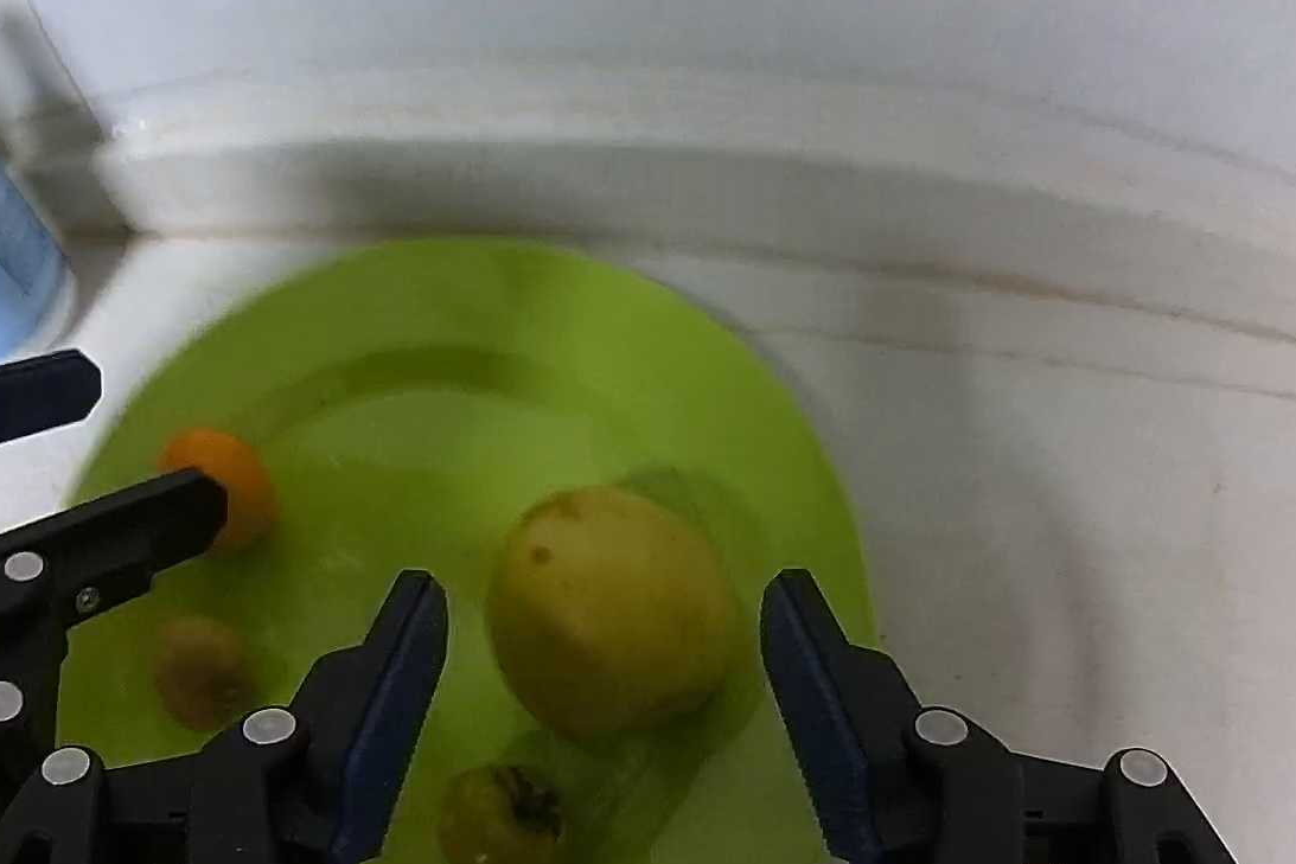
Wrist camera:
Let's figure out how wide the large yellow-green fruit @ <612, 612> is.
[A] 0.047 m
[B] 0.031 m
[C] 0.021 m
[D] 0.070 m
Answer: [A]
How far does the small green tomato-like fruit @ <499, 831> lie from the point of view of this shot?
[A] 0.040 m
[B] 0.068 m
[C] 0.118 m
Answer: [C]
